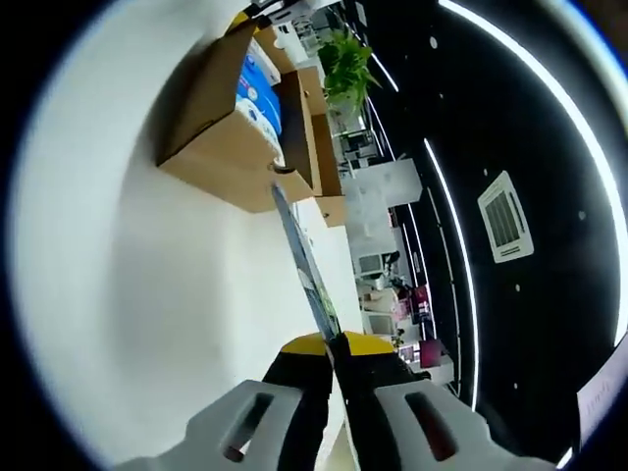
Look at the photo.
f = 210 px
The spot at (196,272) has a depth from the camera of 155 mm.
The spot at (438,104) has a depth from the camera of 2839 mm.
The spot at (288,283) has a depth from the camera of 329 mm.
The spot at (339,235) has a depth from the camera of 840 mm.
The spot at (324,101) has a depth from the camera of 427 mm.
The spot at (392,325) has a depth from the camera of 2291 mm.
